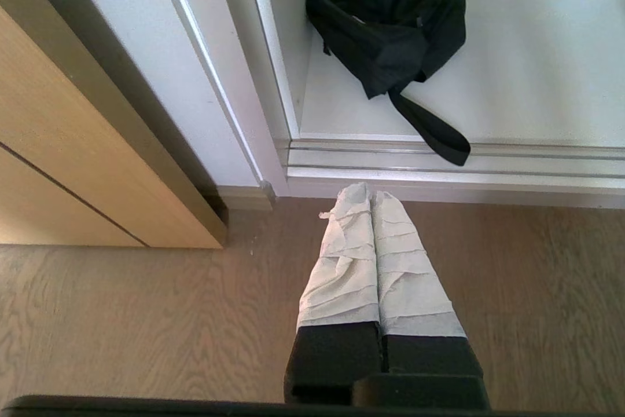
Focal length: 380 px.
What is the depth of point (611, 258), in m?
0.723
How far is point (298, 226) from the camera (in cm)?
76.9
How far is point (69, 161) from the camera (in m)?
0.485
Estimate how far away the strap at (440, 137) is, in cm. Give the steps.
True size: about 18.7 cm
Opposite edges: (392, 103), (467, 156)
Size in the image = sqrt((467 - 392)^2 + (156 - 103)^2) = 92 px
Distance from the camera = focal length * true size / size in the image = 380 * 18.7 / 92 = 77.2 cm
